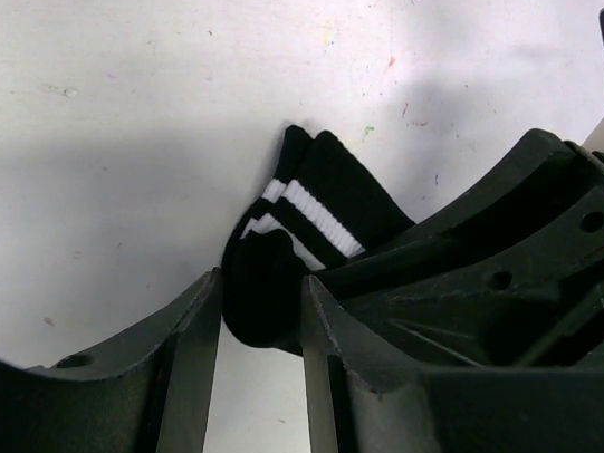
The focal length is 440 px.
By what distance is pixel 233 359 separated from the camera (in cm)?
19.6

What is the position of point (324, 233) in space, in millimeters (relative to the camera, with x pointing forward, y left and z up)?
(196, -10, -3)

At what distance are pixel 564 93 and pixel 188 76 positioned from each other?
0.339 m

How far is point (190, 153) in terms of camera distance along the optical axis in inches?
6.65

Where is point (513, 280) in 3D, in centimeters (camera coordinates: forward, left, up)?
(15.2, -7.2, -1.8)

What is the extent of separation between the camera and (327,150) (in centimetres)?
20.0

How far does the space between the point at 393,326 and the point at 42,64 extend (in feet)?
0.508

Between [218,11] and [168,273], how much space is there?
0.104 metres

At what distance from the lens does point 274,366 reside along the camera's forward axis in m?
0.212

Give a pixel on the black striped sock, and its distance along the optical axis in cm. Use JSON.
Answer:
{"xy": [334, 198], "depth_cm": 19.8}

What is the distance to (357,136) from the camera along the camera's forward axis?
226mm

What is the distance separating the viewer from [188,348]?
0.096 metres

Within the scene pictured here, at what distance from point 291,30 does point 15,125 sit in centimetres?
11.8

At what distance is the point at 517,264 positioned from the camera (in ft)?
0.503

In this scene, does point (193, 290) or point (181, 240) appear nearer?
point (193, 290)

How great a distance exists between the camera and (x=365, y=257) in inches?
7.58

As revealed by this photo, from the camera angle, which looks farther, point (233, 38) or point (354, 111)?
point (354, 111)

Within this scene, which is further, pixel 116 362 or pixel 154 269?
pixel 154 269
